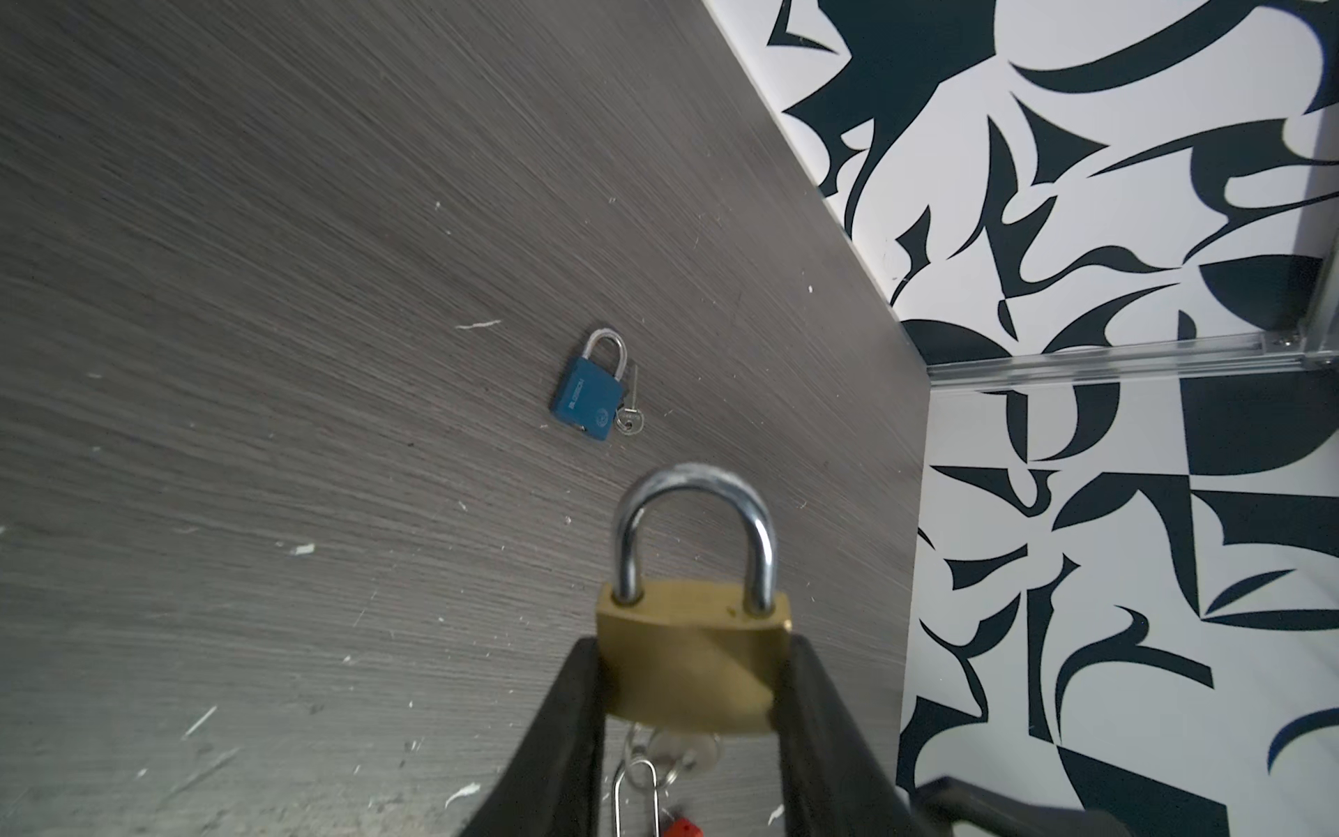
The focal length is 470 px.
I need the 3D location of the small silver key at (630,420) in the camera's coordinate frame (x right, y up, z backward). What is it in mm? (-38, -13, -312)
